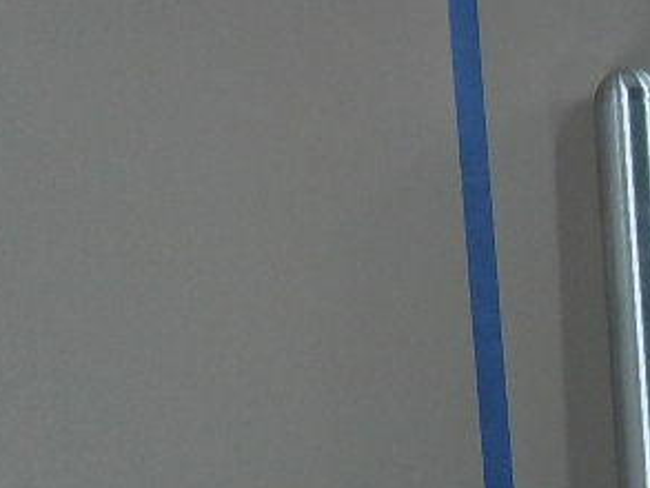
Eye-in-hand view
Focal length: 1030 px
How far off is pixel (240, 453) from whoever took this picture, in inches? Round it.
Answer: 14in.
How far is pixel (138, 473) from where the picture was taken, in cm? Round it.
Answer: 35cm.
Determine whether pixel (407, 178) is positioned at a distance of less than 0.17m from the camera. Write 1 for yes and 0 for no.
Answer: 0
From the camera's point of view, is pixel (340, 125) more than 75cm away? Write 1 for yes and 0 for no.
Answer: 0
